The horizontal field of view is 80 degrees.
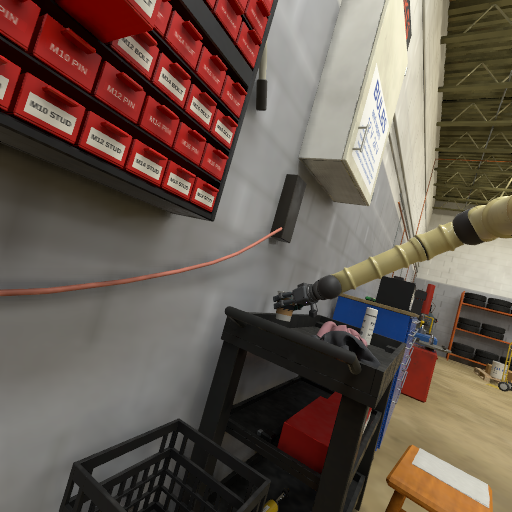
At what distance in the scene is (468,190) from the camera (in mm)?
9221

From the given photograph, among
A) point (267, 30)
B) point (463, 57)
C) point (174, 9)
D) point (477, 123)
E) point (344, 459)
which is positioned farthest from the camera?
point (477, 123)

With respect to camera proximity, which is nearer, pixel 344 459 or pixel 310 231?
pixel 344 459

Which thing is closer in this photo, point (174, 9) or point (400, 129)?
point (174, 9)

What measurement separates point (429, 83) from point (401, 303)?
3.55 meters

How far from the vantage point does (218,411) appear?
1026 millimetres

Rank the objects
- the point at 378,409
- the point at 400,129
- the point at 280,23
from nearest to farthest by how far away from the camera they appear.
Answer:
1. the point at 280,23
2. the point at 378,409
3. the point at 400,129

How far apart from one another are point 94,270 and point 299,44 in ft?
3.67

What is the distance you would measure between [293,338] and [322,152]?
0.85 m

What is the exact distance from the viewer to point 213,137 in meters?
0.68

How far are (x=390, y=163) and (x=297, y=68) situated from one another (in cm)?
220.8

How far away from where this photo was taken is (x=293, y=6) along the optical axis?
3.552 feet

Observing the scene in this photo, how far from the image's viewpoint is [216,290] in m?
1.06

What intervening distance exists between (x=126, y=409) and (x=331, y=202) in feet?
4.93

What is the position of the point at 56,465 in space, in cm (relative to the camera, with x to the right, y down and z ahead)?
(-45.6, 47.9, 68.9)

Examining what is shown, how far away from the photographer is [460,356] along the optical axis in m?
9.09

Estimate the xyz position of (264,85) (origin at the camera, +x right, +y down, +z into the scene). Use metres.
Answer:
(0.027, -0.545, 0.964)

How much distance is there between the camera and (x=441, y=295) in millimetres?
10128

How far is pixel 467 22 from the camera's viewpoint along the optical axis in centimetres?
420.1

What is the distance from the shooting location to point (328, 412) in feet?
3.92

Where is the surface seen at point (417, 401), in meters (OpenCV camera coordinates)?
(2.089, 1.882, 3.899)

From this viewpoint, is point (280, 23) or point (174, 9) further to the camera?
point (280, 23)

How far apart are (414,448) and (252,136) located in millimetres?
1556
